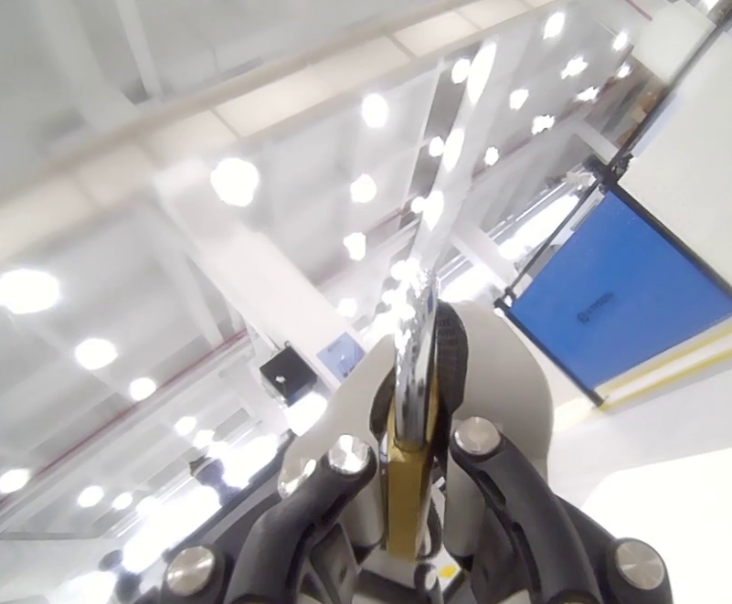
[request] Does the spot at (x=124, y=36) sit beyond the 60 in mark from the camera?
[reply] Yes
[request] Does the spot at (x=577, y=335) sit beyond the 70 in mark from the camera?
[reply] Yes
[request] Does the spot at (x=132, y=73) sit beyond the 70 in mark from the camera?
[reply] Yes
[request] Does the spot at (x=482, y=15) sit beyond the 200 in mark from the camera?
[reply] No
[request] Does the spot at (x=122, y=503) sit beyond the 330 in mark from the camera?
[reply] No
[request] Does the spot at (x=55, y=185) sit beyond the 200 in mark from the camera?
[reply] No
